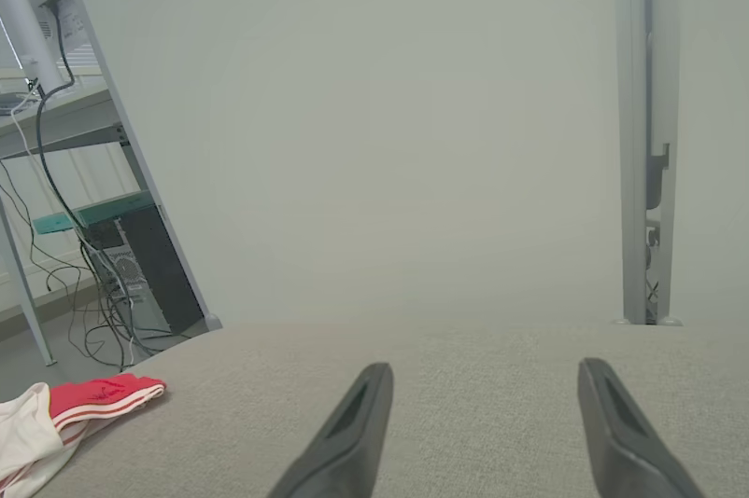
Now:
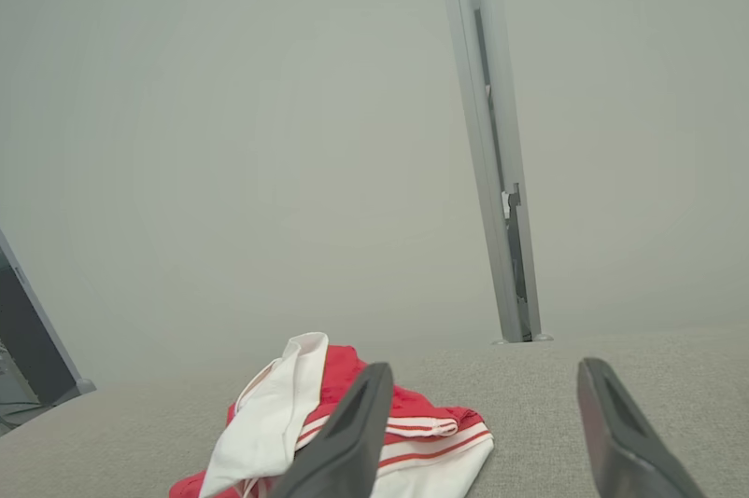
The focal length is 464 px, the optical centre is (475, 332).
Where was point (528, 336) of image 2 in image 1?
[652, 318]
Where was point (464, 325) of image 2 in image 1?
[582, 298]
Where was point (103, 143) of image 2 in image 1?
[242, 86]
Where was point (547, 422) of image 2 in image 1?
[723, 428]
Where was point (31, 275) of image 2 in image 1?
[171, 213]
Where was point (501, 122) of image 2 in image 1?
[659, 70]
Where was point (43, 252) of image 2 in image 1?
[183, 192]
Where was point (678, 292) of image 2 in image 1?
out of view
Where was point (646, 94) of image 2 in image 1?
out of view
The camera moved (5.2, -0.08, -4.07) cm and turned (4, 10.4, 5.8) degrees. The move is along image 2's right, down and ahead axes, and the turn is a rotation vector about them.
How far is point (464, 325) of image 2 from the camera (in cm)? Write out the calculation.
Same point in image 1: (582, 298)
Lens distortion: small
Without the rotation = (582, 298) rotated by (-4, -10.4, -5.8) degrees = (494, 325)
Shift in x = 494 - 464 = 30 px
Pixels from centre = 494 - 475 = 19 px
Depth = (focal length * move right - pixels from centre * move ahead) / shift = (464 * 5.2 - 19 * (-4.07)) / 30 = (2412.8 - (-77.33)) / 30 = 2490.13 / 30 = 83.0 cm
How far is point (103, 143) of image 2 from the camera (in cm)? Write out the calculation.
Same point in image 1: (242, 86)
Lens distortion: too large to triangulate
Depth by eye: about 78.3 cm
